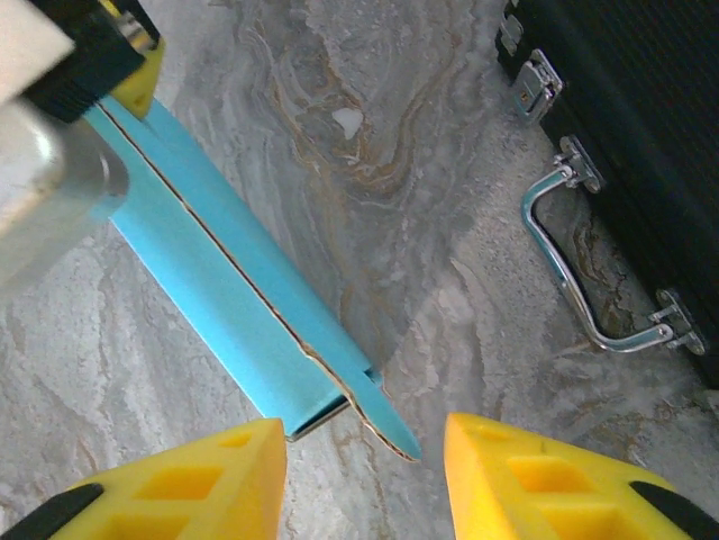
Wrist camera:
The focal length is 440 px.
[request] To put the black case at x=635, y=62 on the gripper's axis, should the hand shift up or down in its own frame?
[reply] It's up in the gripper's frame.
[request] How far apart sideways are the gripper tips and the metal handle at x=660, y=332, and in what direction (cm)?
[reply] Roughly 14.9 cm right.
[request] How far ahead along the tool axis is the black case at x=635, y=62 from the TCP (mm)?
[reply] Looks like 161 mm.
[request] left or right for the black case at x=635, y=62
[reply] Right for the black case at x=635, y=62.
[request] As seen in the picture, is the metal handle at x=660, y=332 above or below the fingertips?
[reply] In the picture, the metal handle at x=660, y=332 is above the fingertips.
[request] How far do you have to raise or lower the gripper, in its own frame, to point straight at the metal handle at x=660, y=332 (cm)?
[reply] Go 4.9 cm down.
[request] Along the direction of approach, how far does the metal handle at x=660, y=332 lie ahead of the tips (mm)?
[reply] Still 113 mm.
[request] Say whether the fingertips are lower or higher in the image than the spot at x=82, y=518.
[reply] In the image, the fingertips appear higher than the spot at x=82, y=518.
